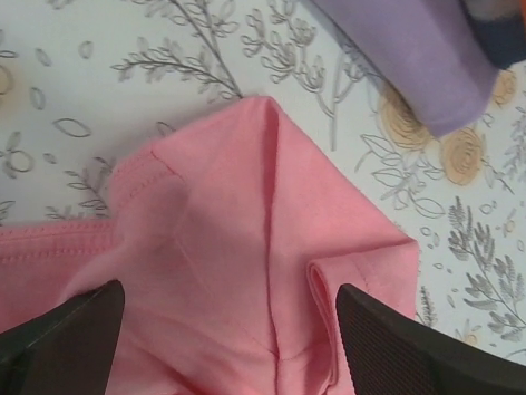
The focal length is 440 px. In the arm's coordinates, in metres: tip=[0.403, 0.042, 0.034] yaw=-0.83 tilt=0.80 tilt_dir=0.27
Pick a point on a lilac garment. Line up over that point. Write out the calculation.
Lilac garment: at (402, 16)
Spot straight below the gripper: (208, 281)
Error right in the picture ≈ 0.063 m
Error up in the picture ≈ 0.094 m
Picture right, in the arm's axes = (cos(yaw), sin(yaw)) = (cos(-0.83), sin(-0.83)) = (0.675, -0.738)
Picture up, in the arm's axes = (-sin(yaw), cos(yaw)) = (0.738, 0.675)
Move = error right × picture right + error up × picture up = 0.063 × (0.675, -0.738) + 0.094 × (0.738, 0.675) = (0.112, 0.017) m
New position = tip + move = (0.403, 0.042) + (0.112, 0.017) = (0.515, 0.059) m
Distance to move = √(0.112² + 0.017²) = 0.113 m
Lined up already (within 0.02 m)? 0.113 ≥ 0.02, so no
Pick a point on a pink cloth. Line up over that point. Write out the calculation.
Pink cloth: at (232, 241)
Spot straight below the gripper: (208, 281)
Error right in the picture ≈ 0.009 m
Error up in the picture ≈ 0.015 m
Picture right, in the arm's axes = (cos(yaw), sin(yaw)) = (cos(-0.83), sin(-0.83)) = (0.675, -0.738)
Picture up, in the arm's axes = (-sin(yaw), cos(yaw)) = (0.738, 0.675)
Move = error right × picture right + error up × picture up = 0.009 × (0.675, -0.738) + 0.015 × (0.738, 0.675) = (0.017, 0.003) m
New position = tip + move = (0.403, 0.042) + (0.017, 0.003) = (0.420, 0.045) m
Distance to move = √(0.017² + 0.003²) = 0.017 m
Lined up already (within 0.02 m)? 0.017 < 0.02, so yes
